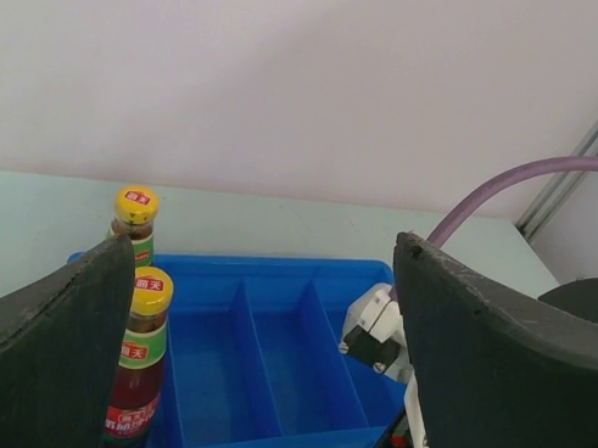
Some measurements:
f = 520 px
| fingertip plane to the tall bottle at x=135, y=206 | 15.6 cm |
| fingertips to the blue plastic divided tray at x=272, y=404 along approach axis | 5.8 cm |
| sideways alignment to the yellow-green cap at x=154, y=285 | left 7.3 cm |
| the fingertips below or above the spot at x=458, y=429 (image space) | above |
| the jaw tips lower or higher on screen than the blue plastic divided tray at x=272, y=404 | higher |
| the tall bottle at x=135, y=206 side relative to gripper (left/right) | left |
